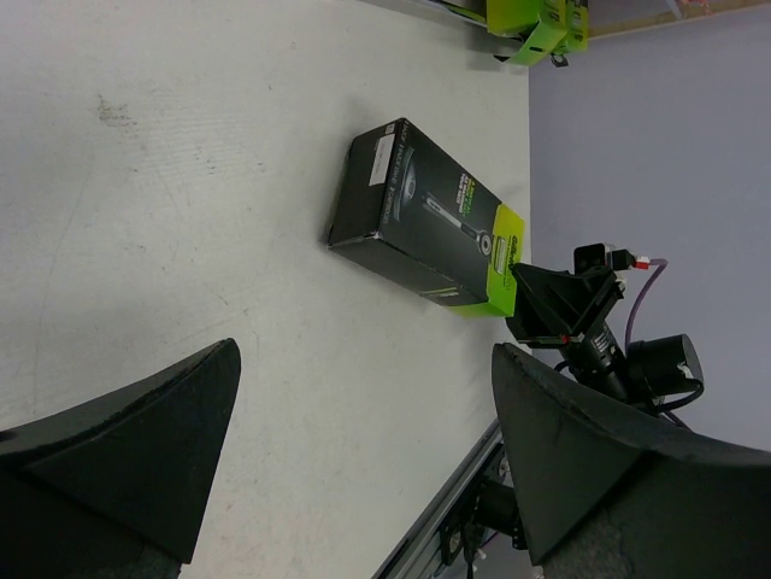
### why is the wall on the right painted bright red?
it isn't red, it's a plain greyish lavender colour.

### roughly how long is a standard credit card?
about 8.6 centimetres, or a bit under three and a half inches.

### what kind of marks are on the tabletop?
it has faint scratches and some dark scuffs.

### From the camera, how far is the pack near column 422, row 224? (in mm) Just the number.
349

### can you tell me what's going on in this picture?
a gripper's two dark jaws are pointed at a pale, scuffed table with a black and green box lying on it, and some black equipment with cables is off to the right.

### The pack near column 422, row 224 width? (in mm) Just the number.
108

